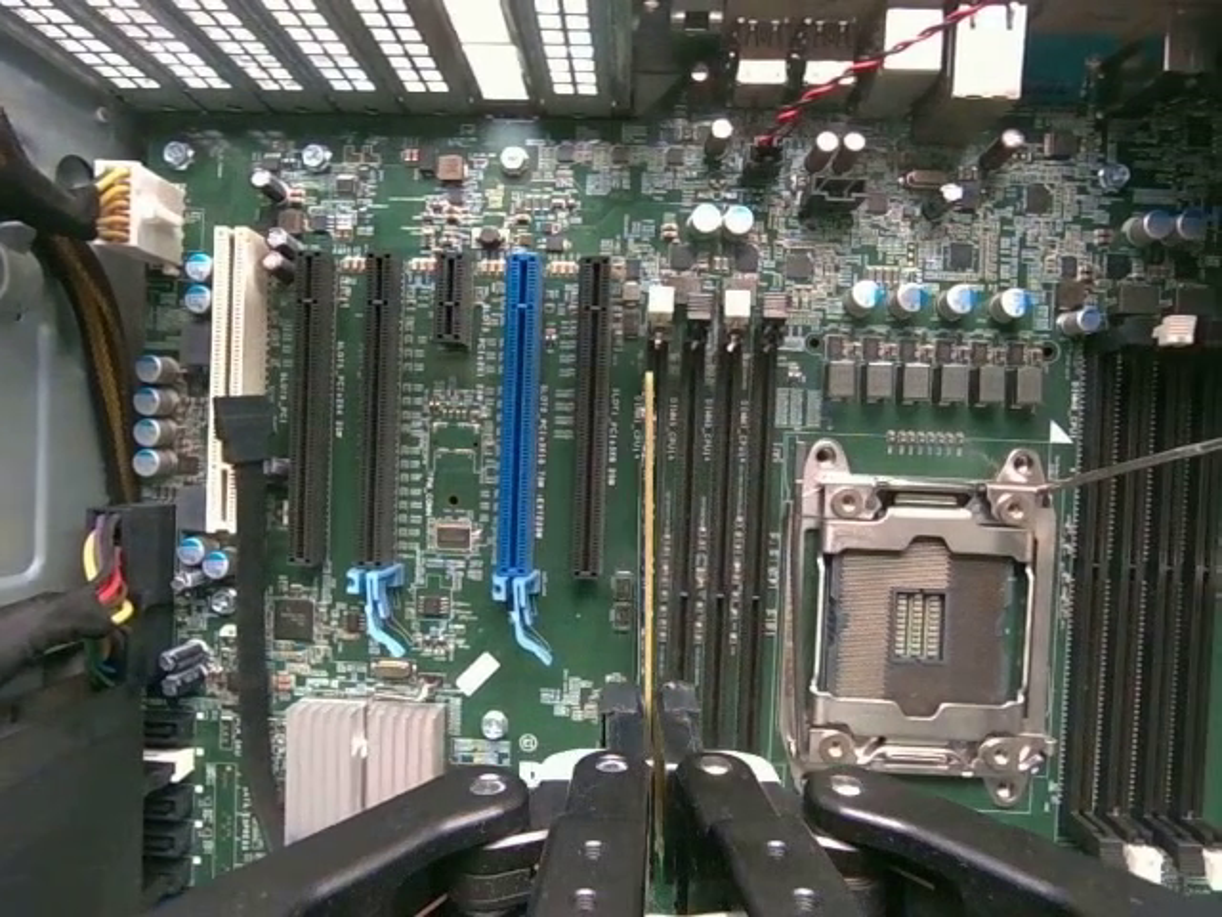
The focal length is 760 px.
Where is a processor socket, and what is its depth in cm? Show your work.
Pixel: (919, 629)
Endpoints: (912, 773), (929, 479)
Span in pixels = √((929 - 912)² + (773 - 479)²) = 294 px
Real span ≈ 8.4 cm
Distance = focal length × real span / span in pixels = 760 × 8.4 / 294 = 21.7 cm
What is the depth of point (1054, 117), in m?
0.214
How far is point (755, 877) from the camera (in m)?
0.078
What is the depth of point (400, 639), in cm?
22.5
